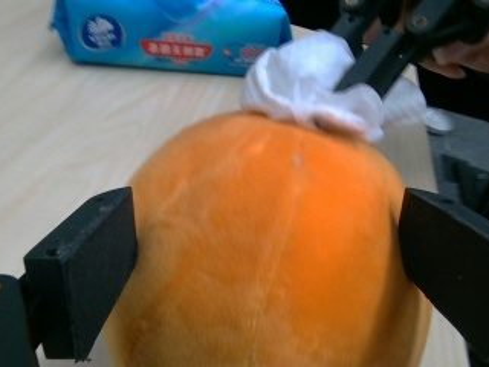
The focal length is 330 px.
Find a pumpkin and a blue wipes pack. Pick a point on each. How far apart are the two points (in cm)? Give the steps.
Pumpkin: at (269, 285), depth: about 7.8 cm
Blue wipes pack: at (199, 35), depth: about 28.3 cm
Difference in the image plane: about 15.6 cm
Depth difference = 28.3 - 7.8 = 20.5 cm
Distance = sqrt(difference in the image plane^2 + depth difference^2) = sqrt(15.6^2 + 20.5^2) = 25.8 cm
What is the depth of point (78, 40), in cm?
27.5
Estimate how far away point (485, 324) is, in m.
0.068
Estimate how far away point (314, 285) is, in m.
0.085
